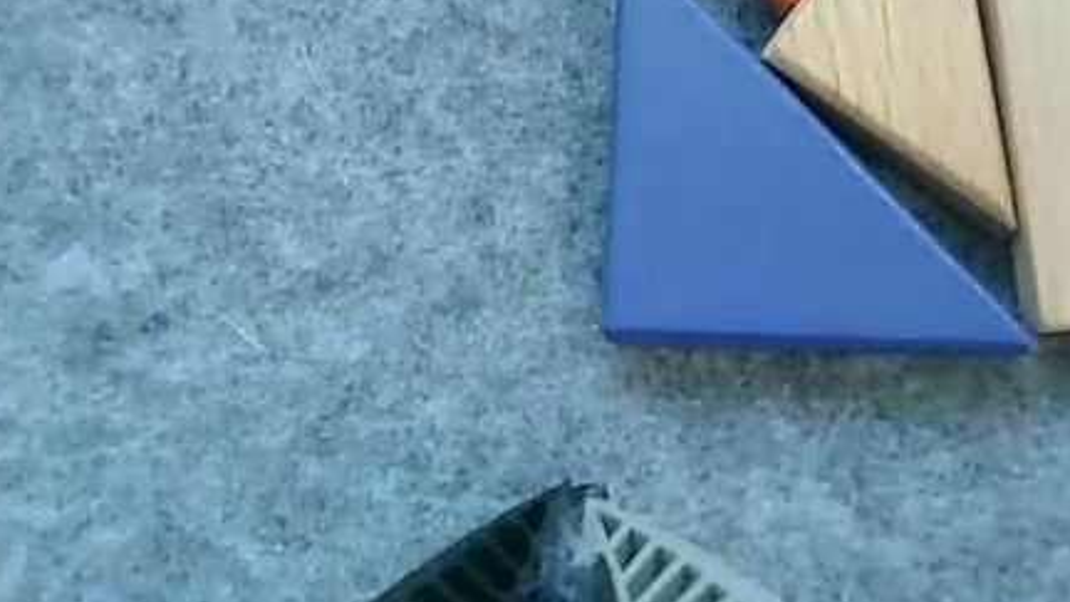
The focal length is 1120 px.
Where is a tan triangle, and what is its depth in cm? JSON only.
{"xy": [880, 40], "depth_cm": 12.0}
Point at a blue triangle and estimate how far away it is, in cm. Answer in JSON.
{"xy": [754, 239], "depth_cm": 12.0}
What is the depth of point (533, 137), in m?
0.132
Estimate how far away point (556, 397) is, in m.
0.131
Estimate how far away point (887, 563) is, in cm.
12.7
